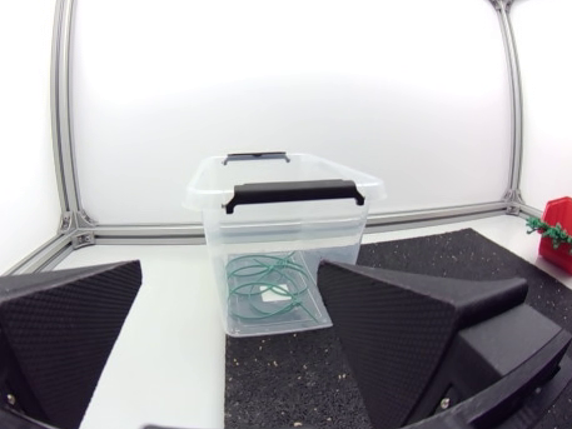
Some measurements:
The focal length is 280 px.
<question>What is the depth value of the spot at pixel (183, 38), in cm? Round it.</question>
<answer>49 cm</answer>
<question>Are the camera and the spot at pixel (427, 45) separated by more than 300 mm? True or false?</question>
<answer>true</answer>
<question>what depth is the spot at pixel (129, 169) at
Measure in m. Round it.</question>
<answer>0.55 m</answer>
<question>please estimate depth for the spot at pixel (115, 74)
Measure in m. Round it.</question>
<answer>0.48 m</answer>
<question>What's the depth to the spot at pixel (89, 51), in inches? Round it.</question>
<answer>18 in</answer>
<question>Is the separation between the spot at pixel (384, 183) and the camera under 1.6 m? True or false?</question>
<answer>true</answer>
